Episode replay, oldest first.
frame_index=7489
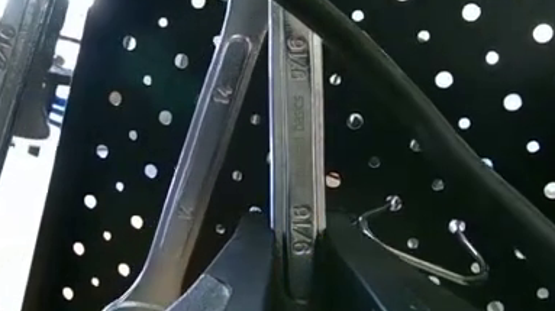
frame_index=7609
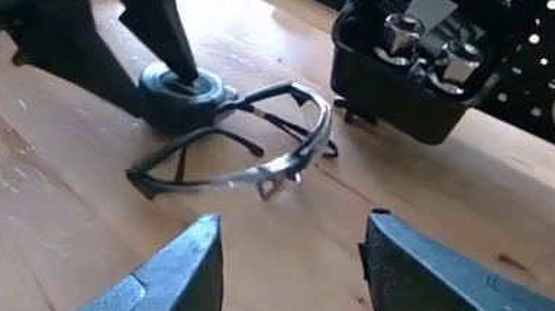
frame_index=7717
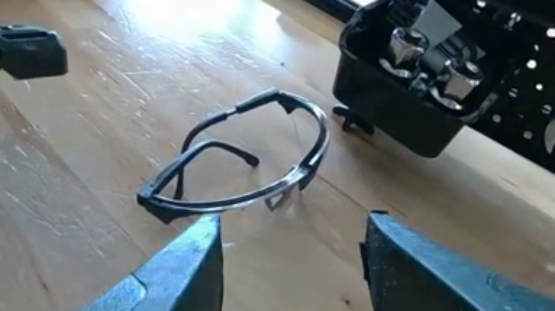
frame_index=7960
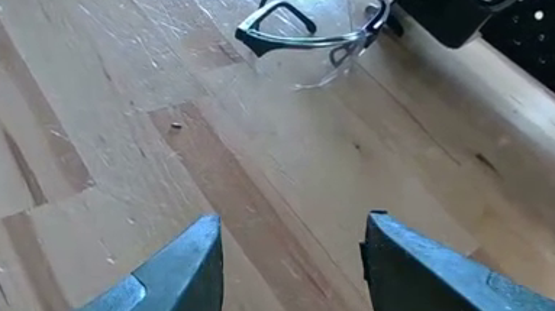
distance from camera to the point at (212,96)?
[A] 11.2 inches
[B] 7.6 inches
A
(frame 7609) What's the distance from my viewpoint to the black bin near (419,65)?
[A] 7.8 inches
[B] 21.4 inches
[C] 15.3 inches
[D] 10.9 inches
D
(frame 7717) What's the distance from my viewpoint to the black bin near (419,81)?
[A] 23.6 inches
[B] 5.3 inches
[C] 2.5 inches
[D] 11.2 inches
D
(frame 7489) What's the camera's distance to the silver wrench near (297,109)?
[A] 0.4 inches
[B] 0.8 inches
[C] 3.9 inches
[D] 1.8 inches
C
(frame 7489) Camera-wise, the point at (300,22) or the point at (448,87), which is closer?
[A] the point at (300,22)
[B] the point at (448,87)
A
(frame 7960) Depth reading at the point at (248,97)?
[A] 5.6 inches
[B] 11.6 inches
B
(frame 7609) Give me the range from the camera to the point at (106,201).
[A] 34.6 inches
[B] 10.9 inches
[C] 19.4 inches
B
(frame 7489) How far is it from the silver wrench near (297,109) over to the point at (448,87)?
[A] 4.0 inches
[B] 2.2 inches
A
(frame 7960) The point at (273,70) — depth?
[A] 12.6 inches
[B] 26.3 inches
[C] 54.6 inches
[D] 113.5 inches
A
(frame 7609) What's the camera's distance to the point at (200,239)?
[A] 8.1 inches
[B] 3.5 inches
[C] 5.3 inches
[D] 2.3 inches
B
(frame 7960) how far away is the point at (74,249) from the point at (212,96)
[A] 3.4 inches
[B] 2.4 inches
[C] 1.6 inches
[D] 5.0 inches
D
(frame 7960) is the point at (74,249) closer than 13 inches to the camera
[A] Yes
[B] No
A
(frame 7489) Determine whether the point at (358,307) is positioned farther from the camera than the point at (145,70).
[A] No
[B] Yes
A
